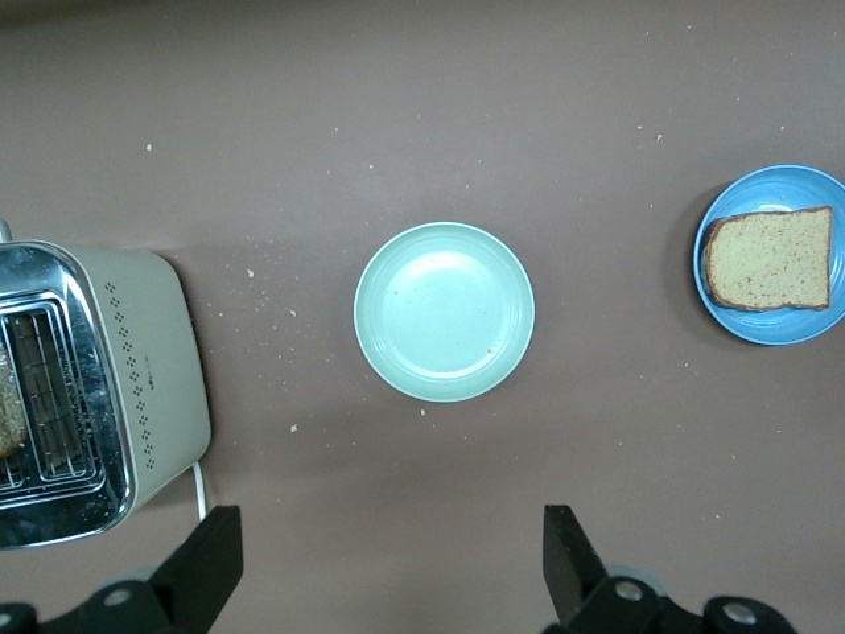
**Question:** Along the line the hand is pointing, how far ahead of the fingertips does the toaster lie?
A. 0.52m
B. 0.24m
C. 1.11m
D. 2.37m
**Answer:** B

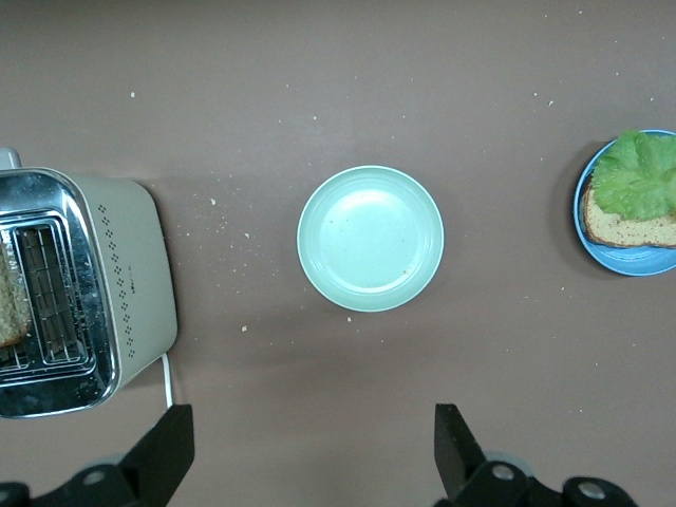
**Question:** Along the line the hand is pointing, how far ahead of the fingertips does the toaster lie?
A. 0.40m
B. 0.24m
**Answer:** B

